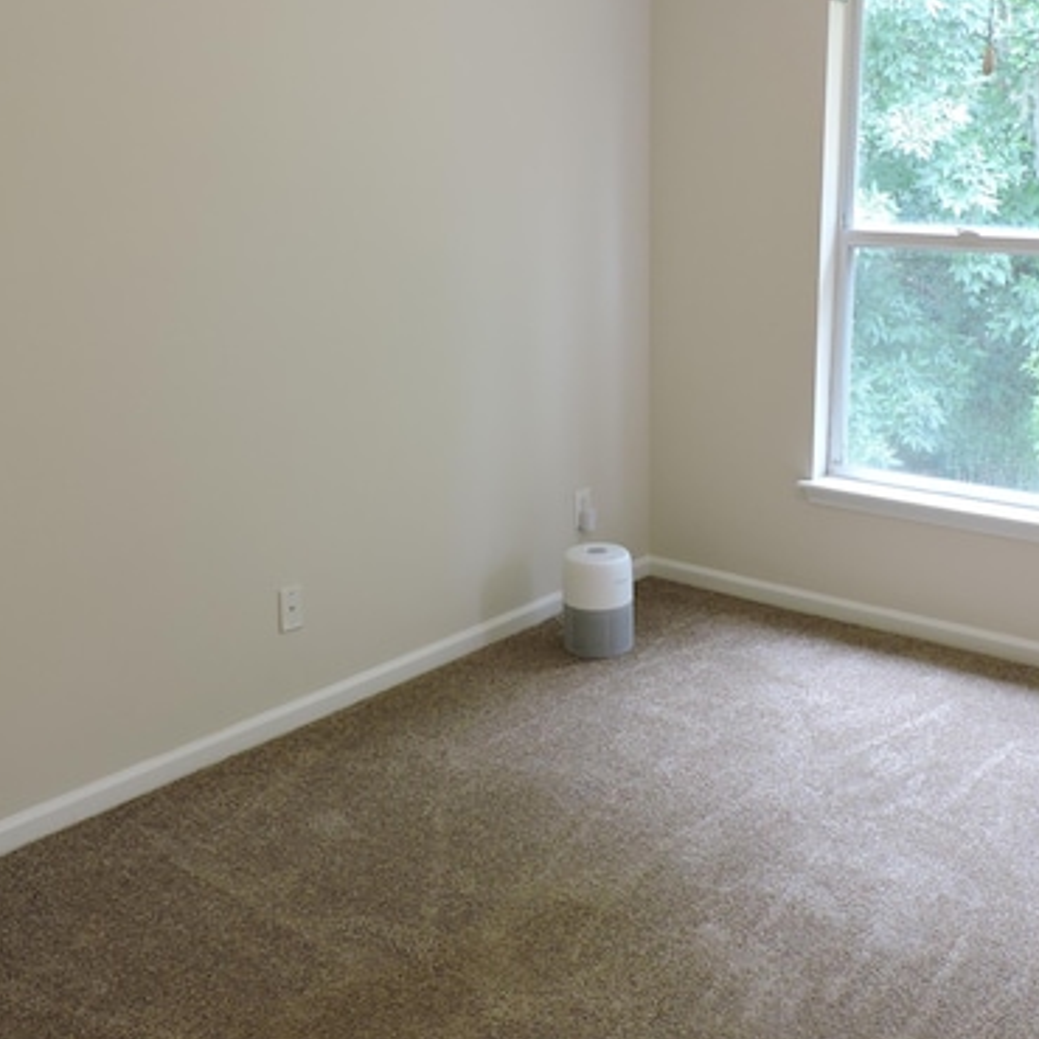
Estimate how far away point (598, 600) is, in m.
3.70
